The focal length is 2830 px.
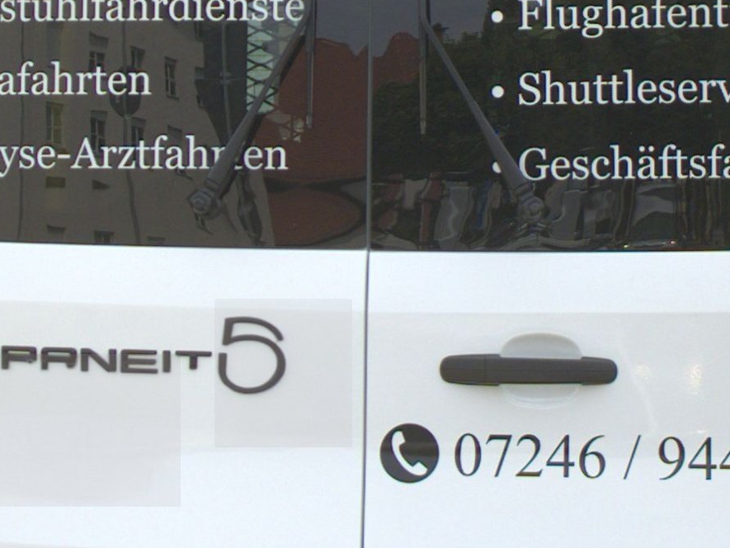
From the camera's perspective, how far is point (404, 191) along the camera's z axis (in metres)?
3.84

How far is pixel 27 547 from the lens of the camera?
153 inches

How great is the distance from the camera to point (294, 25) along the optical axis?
3.83m

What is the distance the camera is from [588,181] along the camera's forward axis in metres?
3.88

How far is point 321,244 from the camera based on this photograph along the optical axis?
3.74 meters

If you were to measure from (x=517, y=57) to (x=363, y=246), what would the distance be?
1.07 ft

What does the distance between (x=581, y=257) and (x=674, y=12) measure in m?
0.35

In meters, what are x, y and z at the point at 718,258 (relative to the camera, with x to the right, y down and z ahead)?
(0.47, -0.02, 3.77)

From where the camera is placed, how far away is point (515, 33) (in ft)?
12.5

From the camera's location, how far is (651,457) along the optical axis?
12.6 feet

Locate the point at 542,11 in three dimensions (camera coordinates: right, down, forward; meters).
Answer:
(0.24, -0.35, 3.77)

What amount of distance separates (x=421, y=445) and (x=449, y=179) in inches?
14.1

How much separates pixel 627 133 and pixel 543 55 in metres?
0.15

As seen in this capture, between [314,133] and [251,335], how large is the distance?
0.94ft

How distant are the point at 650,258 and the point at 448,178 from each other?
11.5 inches

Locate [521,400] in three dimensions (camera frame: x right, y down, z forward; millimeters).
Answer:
(206, 166, 3735)

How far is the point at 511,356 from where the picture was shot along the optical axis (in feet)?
12.4

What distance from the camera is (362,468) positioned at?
12.6ft

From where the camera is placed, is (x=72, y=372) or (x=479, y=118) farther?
(x=72, y=372)
